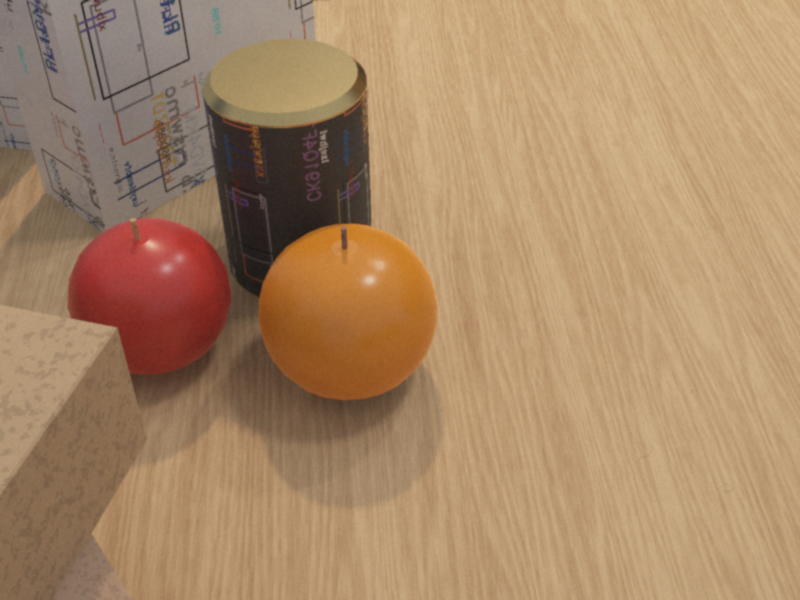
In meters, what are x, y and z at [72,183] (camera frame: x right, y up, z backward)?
(-0.175, 0.062, -0.547)

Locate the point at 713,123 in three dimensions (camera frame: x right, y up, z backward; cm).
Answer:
(19.2, 10.8, -62.8)

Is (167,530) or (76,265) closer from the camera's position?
(167,530)

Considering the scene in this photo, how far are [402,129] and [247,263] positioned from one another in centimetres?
17.5

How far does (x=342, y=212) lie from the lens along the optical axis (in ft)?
1.562

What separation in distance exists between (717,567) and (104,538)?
0.240 metres

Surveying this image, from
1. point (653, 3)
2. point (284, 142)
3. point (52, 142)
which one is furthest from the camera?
point (653, 3)

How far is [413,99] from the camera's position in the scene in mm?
652

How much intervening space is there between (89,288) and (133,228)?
0.031 meters

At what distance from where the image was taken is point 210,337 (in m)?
0.454

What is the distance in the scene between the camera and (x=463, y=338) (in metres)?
0.489

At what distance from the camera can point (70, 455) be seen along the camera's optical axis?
0.314 metres

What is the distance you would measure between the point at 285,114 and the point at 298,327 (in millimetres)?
92

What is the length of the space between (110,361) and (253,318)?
17.4cm

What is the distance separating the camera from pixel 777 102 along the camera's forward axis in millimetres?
646

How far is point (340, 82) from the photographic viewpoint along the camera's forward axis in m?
0.453

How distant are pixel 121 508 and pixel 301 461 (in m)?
0.075

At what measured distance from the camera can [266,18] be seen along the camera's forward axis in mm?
565

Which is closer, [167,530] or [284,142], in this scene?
[167,530]

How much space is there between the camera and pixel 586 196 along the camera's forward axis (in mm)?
573

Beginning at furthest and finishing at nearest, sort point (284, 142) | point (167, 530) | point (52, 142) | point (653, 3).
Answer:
1. point (653, 3)
2. point (52, 142)
3. point (284, 142)
4. point (167, 530)

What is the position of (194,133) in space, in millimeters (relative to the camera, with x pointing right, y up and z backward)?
(-113, 92, -564)
